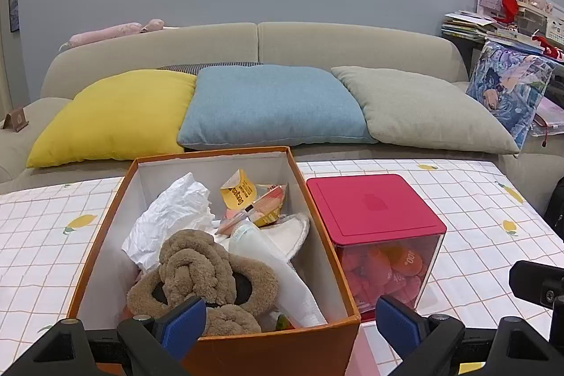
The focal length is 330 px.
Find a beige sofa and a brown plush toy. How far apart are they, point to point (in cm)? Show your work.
Beige sofa: at (334, 45), depth ≈ 123.1 cm
Brown plush toy: at (200, 272), depth ≈ 24.9 cm
Difference in the image plane ≈ 80.9 cm
Depth difference = 123.1 − 24.9 = 98.2 cm
Distance = √(difference in the image plane² + depth difference²) = √(80.9² + 98.2²) = 127.2 cm
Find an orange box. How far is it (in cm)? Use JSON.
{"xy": [245, 352], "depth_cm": 20.6}
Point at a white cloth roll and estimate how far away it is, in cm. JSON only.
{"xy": [280, 276], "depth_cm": 27.9}
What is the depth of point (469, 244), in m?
0.457
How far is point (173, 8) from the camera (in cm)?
118.6
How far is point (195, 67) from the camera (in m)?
1.087
